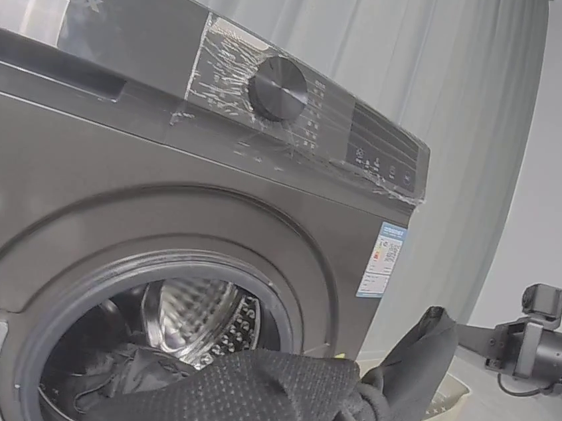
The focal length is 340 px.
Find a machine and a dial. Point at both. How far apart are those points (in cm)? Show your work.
Machine: at (121, 176), depth ≈ 26.3 cm
Dial: at (277, 87), depth ≈ 30.7 cm
Gap in the image plane ≈ 15.0 cm
Depth gap = 30.7 − 26.3 = 4.4 cm
Distance = √(gap in the image plane² + depth gap²) = √(15.0² + 4.4²) = 15.6 cm
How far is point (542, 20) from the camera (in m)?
2.10
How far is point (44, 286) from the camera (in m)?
0.25
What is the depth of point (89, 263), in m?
0.27
